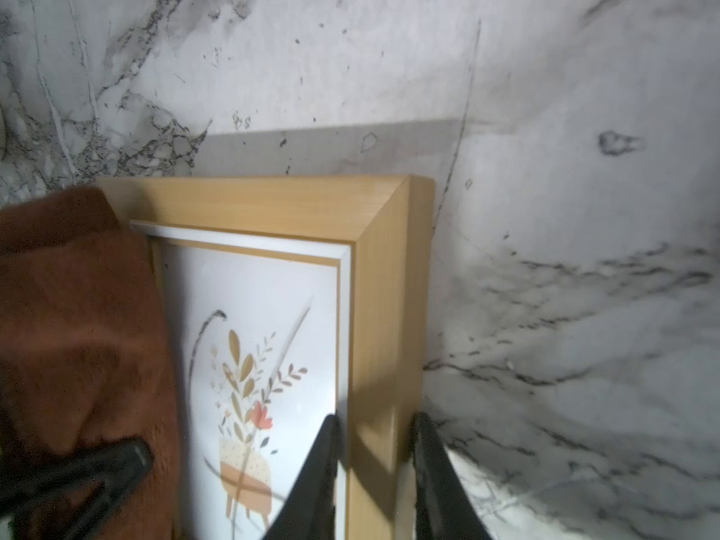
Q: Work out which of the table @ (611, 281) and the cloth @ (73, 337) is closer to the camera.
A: The table.
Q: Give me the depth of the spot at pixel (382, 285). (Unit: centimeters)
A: Approx. 7.8 cm.
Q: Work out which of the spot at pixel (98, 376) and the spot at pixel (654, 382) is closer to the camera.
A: The spot at pixel (654, 382).
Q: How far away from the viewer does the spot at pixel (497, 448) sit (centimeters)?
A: Approx. 8.7 cm.
